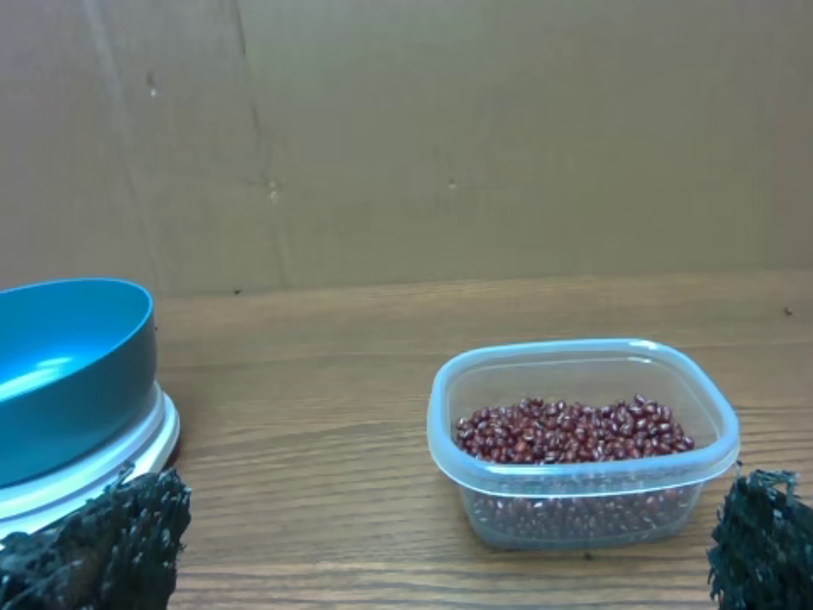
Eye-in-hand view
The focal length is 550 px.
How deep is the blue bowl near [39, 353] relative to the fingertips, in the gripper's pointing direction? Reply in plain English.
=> Close to 27.2 centimetres.
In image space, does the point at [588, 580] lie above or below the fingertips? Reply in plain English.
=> In the image, the point at [588, 580] is below the fingertips.
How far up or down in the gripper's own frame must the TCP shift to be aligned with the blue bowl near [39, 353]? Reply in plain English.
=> It's 12.7 centimetres down in the gripper's frame.
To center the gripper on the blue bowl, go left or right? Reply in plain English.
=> Confirmed: left.
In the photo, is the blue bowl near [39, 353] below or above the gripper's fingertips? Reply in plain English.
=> In the photo, the blue bowl near [39, 353] is above the gripper's fingertips.
